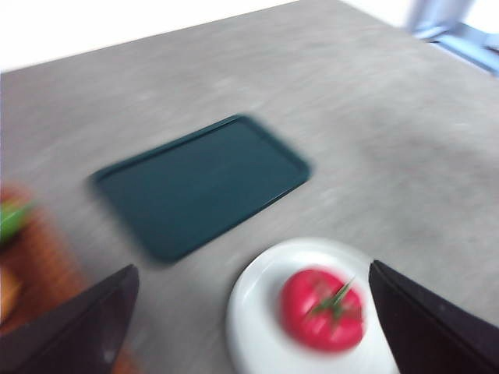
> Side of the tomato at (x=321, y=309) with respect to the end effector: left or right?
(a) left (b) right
(b) right
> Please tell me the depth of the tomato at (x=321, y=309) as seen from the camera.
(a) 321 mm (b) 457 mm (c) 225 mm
(a) 321 mm
